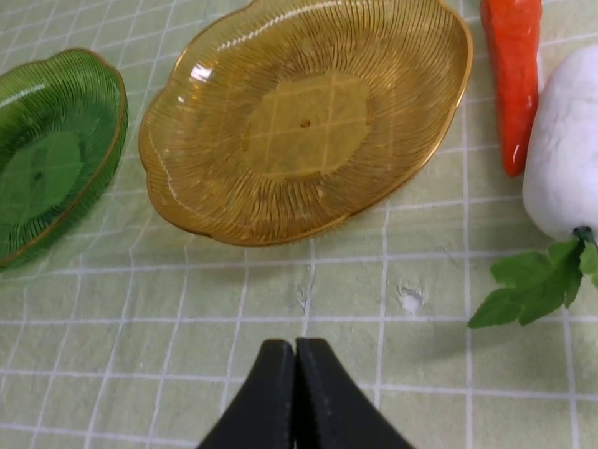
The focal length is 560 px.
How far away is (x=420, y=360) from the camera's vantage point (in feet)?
1.045

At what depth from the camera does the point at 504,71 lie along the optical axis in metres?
0.369

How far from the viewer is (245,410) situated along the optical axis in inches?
3.36

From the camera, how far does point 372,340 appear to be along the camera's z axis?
0.334 meters

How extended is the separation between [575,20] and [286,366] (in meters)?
0.391

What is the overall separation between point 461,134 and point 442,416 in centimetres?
18.6

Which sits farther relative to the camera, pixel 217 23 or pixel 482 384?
pixel 217 23

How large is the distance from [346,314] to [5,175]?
39.9 centimetres

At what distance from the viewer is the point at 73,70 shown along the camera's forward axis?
547 mm

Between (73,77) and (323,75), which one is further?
(73,77)

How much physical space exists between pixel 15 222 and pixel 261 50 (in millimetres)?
274

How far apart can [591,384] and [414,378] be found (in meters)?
0.086

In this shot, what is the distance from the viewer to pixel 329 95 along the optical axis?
0.446 metres

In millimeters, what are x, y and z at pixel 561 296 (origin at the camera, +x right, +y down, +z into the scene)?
(129, 35, 284)

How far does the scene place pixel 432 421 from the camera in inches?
11.82

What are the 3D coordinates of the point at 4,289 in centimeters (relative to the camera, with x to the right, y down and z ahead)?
(-25.1, 5.5, 47.3)

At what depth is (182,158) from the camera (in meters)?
0.453

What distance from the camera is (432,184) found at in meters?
0.374

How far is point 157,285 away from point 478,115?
25.6 centimetres

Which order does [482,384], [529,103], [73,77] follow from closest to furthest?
1. [482,384]
2. [529,103]
3. [73,77]

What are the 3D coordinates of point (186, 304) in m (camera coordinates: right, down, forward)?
(-0.079, 0.057, 0.395)

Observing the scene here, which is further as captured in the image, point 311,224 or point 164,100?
point 164,100

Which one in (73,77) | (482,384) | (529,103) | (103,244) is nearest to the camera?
(482,384)
